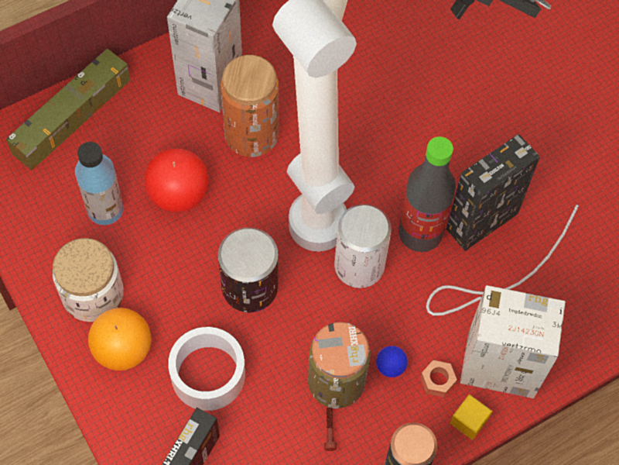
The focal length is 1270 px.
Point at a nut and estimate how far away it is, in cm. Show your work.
Pixel: (439, 369)
Opposite edges: (421, 375), (455, 382)
Size in pixels = sqrt((455 - 421)^2 + (382 - 375)^2) = 35 px
Physical size ≈ 4.4 cm
Depth = focal length * physical size / size in pixels = 1270 * 4.4 / 35 = 159.7 cm
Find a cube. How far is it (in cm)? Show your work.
Pixel: (470, 417)
Opposite edges: (460, 431), (481, 403)
Size in pixels = sqrt((481 - 460)^2 + (431 - 403)^2) = 35 px
Physical size ≈ 4.4 cm
Depth = focal length * physical size / size in pixels = 1270 * 4.4 / 35 = 159.7 cm
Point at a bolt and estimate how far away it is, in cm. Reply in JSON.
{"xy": [330, 431], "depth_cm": 157.9}
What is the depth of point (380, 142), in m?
1.768
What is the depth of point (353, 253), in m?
1.579
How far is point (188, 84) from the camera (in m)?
1.753
